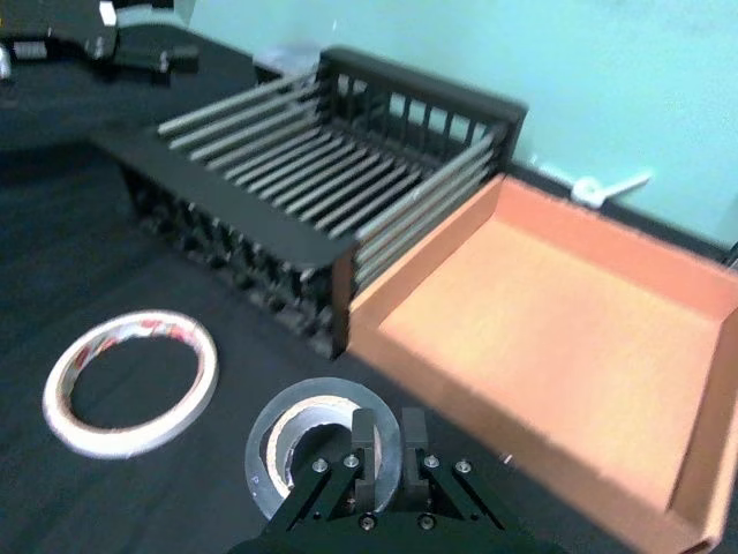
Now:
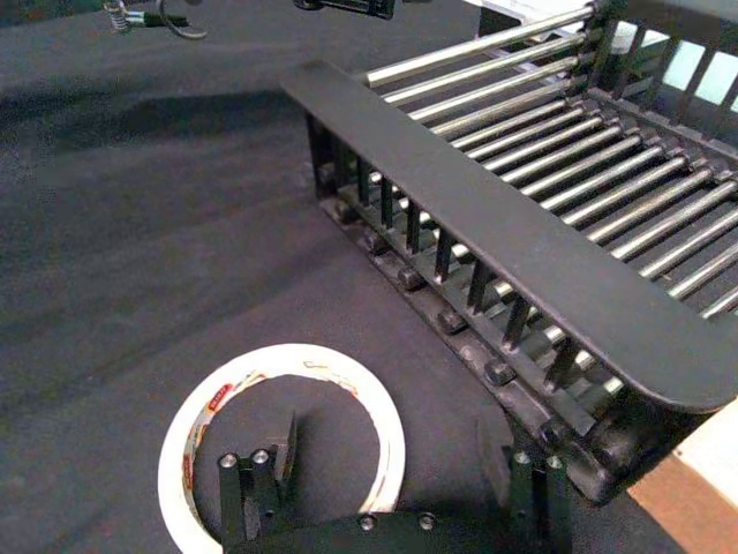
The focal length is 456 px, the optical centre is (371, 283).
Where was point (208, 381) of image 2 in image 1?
[70, 349]
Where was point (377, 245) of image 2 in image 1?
[188, 242]
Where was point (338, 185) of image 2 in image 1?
[152, 206]
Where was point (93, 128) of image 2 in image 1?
out of view
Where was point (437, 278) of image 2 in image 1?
[228, 254]
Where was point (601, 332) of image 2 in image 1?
[278, 247]
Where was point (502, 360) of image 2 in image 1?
[272, 295]
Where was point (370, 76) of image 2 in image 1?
[162, 127]
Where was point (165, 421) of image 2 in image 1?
[42, 380]
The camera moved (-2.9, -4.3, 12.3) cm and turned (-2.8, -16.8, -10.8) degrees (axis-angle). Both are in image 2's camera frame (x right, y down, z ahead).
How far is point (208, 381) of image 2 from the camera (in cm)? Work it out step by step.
Match in image 1: (70, 349)
Lens distortion: small
Corrected for the turn = (70, 349) rotated by (2.8, 16.8, 10.8) degrees = (231, 281)
Parallax in y = 281 - 381 = -100 px
Pixels from centre = 281 - 283 = -2 px
Depth = (focal length * move down - pixels from centre * move ahead) / parallax = (456 * (-4.3) - (-2) * 12.3) / (-100) = (-1960.8 - (-24.6)) / (-100) = -1936.2 / (-100) = 19.4 cm
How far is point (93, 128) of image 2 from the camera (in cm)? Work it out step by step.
Match in image 1: out of view, so can't triangulate
Depth: about 37.2 cm
